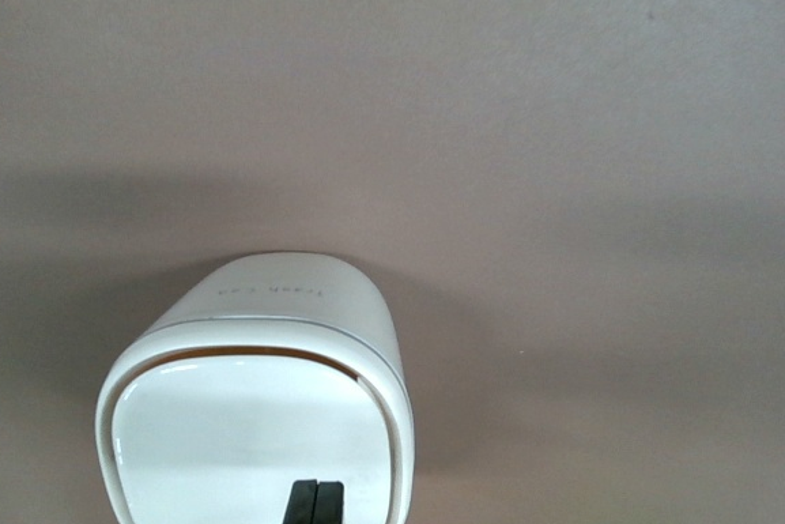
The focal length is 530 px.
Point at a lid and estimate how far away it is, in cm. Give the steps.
Location: (215, 432)
Endpoints: (116, 465), (390, 453)
Size in pixels = sqrt((390 - 116)^2 + (465 - 453)^2) = 274 px
True size ≈ 10.8 cm
Distance = focal length * true size / size in pixels = 530 * 10.8 / 274 = 20.9 cm
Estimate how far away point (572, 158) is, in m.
0.289
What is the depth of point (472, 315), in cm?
32.6
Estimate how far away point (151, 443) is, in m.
0.201
